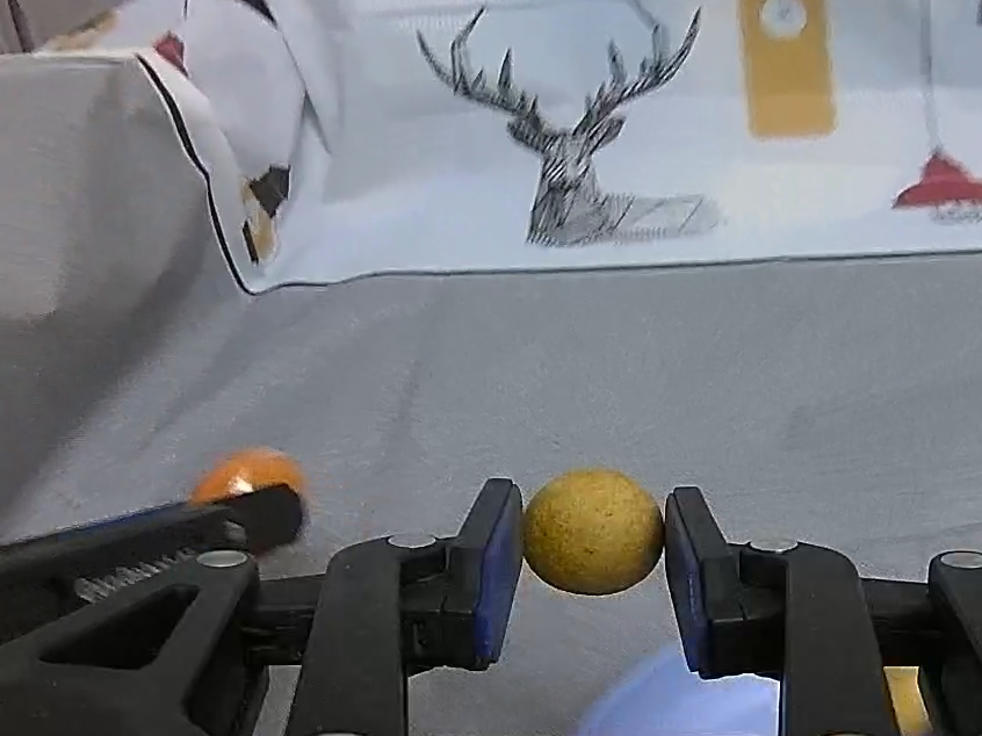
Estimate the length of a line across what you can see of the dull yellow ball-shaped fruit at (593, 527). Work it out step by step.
Real size ≈ 2.1 cm
Endpoints: (593, 468), (593, 596)
Size in pixels = 596 - 468 = 128 px
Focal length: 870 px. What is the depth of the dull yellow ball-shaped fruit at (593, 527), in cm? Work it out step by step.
Depth = focal length · real size / size in pixels = 870 · 2.1 / 128 = 14.3 cm
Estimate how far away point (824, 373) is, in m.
0.415
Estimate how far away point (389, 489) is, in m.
0.377
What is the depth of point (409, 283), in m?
0.522
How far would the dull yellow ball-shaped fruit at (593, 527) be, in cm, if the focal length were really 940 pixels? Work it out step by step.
Depth = focal length · real size / size in pixels = 940 · 2.1 / 128 = 15.4 cm
